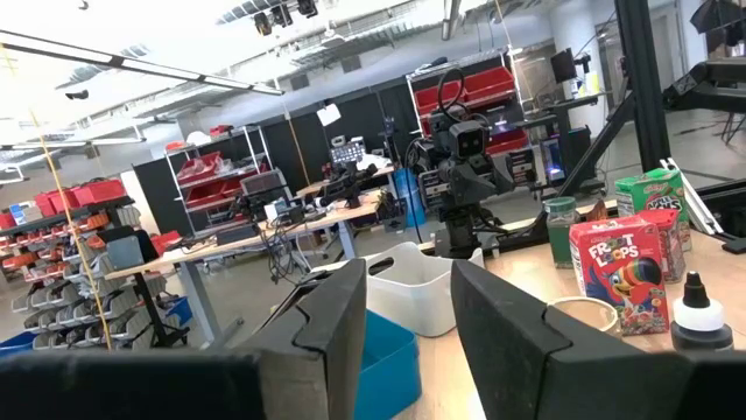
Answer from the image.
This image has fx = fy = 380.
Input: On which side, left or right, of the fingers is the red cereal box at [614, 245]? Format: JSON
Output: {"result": "right"}
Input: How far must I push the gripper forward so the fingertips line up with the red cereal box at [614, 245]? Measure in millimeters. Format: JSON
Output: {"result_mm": 269}
